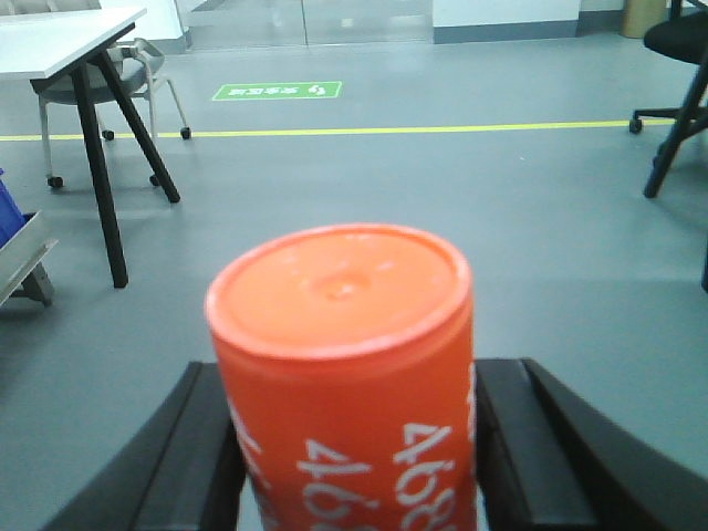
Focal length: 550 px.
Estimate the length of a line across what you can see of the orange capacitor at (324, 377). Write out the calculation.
Actual span ≈ 3.9 cm
Endpoints: (223, 378), (475, 376)
Span in pixels = √((475 - 223)² + (378 - 376)²) = 252 px
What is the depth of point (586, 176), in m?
2.156
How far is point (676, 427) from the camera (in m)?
1.210
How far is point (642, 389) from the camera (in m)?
1.302
